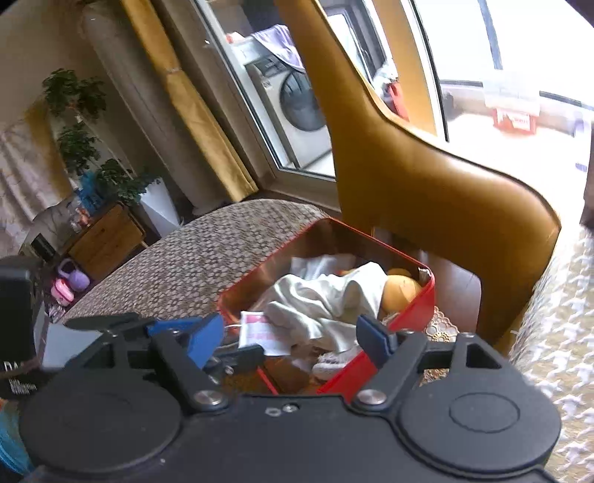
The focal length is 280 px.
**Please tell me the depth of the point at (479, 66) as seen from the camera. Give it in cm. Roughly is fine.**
about 130 centimetres

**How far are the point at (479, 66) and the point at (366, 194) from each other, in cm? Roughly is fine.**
about 179 centimetres

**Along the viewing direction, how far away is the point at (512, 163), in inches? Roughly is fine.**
about 42 inches

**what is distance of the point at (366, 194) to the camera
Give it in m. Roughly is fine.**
about 0.68 metres

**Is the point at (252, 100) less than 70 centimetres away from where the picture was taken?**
no

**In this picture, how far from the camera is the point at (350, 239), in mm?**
about 322 millimetres

